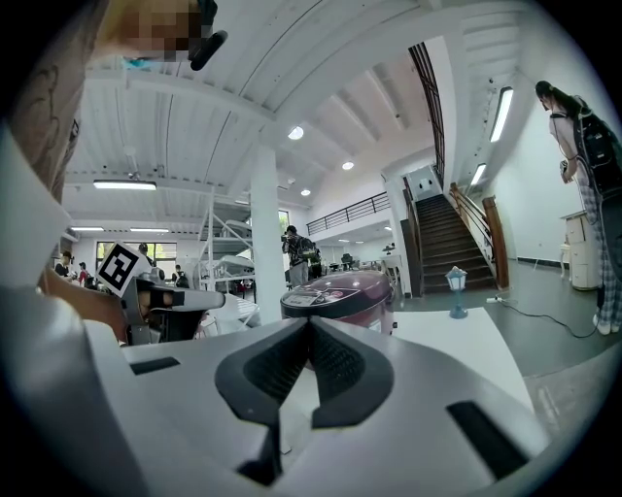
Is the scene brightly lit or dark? Brightly lit
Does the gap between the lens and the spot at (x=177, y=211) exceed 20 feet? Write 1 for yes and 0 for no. 0
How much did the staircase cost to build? The photo can't show what the staircase cost, so I can't tell.
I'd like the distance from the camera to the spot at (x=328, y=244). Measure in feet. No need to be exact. 29 feet
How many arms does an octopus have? An octopus has eight arms.
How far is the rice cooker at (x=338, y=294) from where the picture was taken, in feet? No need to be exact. 1 foot
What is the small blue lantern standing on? A white table
